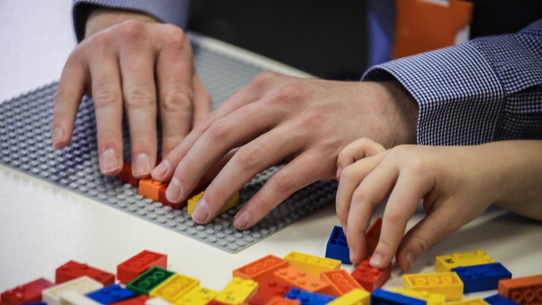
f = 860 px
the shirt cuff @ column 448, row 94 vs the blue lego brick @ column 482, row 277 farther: The shirt cuff
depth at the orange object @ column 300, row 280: 0.45 m
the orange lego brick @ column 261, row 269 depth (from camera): 0.46 m
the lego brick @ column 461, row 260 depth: 0.48 m
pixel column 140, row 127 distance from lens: 0.58 m
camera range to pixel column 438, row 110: 0.56 m
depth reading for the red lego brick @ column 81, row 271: 0.44 m
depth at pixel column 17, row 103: 0.62 m
